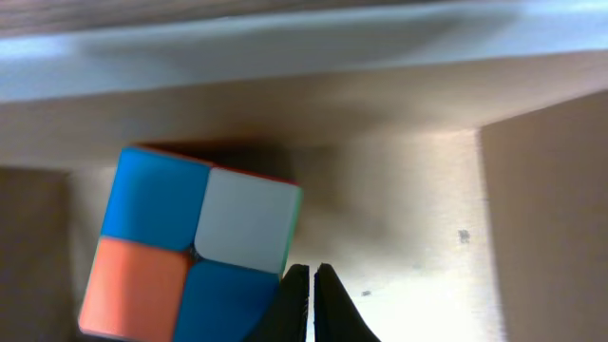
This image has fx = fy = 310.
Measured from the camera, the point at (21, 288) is 10.6 cm away.
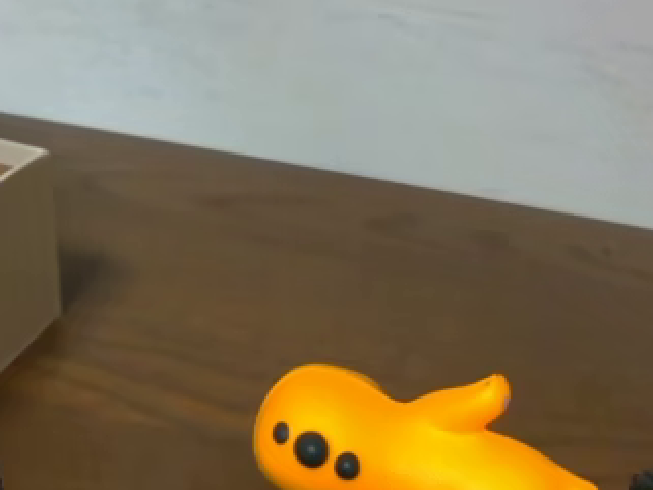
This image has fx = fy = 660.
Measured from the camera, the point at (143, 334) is 38.2 cm away.
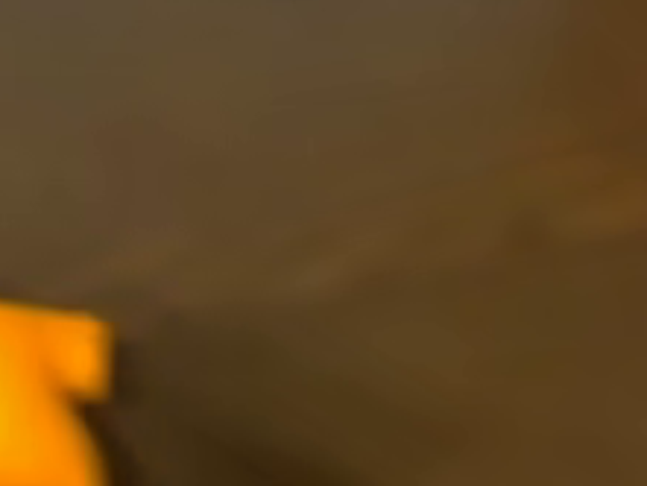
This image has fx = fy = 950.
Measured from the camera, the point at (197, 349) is 33.3 cm away.
